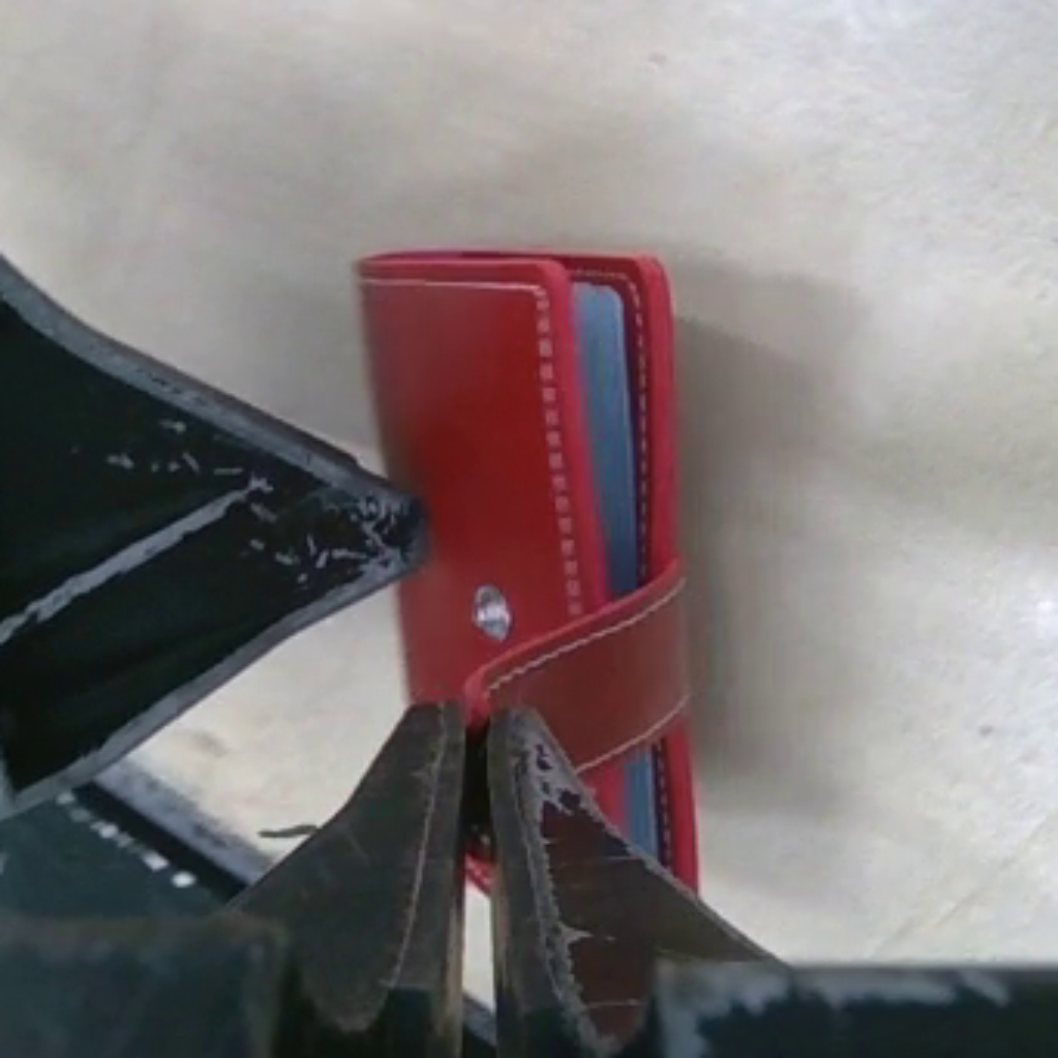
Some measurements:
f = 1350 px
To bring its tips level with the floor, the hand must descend nine centimetres.
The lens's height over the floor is twenty centimetres.
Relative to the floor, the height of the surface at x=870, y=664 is zero centimetres.
